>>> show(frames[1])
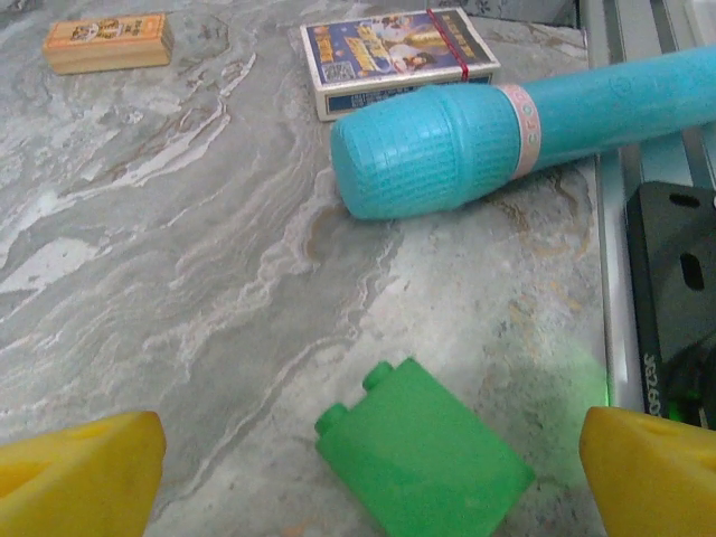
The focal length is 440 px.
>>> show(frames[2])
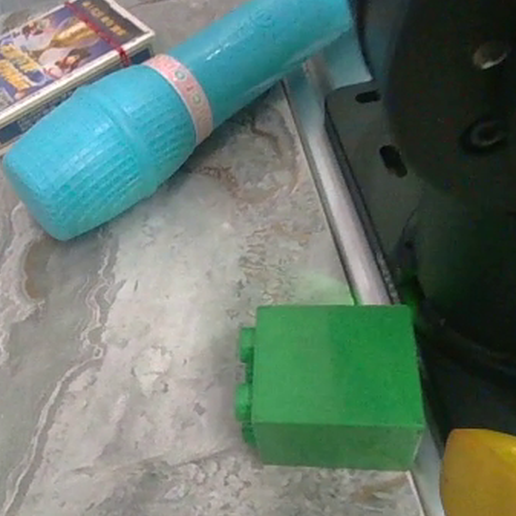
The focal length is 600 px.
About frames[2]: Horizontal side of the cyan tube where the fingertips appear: right
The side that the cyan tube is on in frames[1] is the right.
